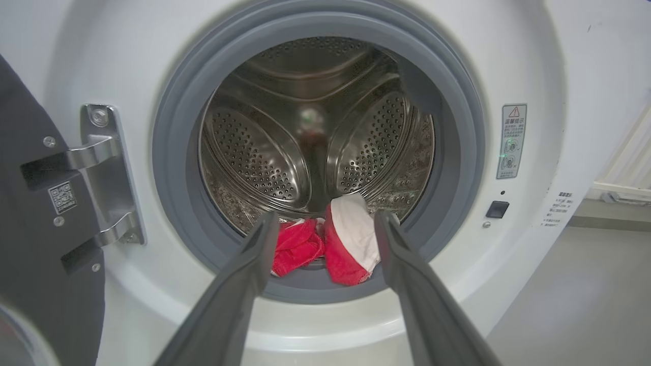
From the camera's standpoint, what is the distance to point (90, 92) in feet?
0.610

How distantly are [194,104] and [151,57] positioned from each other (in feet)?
0.143

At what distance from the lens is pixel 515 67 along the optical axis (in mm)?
210

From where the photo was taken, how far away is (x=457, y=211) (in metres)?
0.279

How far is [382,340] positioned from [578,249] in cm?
136.4

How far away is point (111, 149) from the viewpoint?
202mm

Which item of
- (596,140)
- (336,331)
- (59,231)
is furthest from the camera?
(336,331)

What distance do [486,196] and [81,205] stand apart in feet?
1.258

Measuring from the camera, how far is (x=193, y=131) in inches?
8.55

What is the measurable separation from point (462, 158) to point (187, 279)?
33.3 centimetres

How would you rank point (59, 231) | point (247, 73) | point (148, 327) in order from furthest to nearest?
point (247, 73) > point (148, 327) > point (59, 231)

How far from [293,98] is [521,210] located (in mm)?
454

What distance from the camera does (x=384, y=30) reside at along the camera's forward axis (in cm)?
18.7

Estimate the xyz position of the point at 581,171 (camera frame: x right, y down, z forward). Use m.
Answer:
(0.271, -0.027, 0.251)

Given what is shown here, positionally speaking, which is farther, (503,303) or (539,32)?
(503,303)

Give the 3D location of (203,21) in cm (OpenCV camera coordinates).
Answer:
(-8.9, -12.8, 17.5)

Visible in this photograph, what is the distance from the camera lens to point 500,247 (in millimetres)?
307

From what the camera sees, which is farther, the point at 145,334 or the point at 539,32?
the point at 145,334

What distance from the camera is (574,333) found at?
0.704 metres

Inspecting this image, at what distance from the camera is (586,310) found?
795 millimetres

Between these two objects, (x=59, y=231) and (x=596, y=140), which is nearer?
(x=59, y=231)

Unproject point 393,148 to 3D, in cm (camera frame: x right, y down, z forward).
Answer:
(16.0, -11.5, 58.9)

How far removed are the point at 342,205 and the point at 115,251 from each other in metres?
0.294
